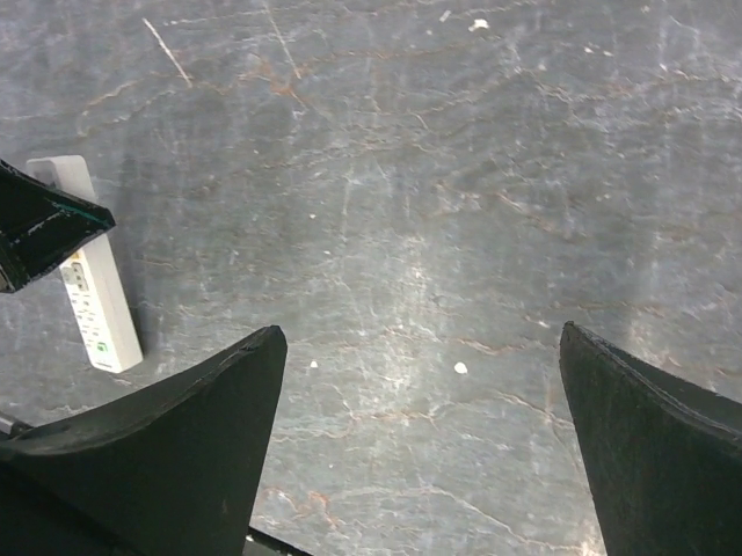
- Left or right: where is the white remote control located at column 88, row 271 relative to the jaws?
- Should be left.
- Along the approach direction, how far must the gripper still advance to reach the white remote control located at column 88, row 271?
- 13.0 cm in the pointing direction.
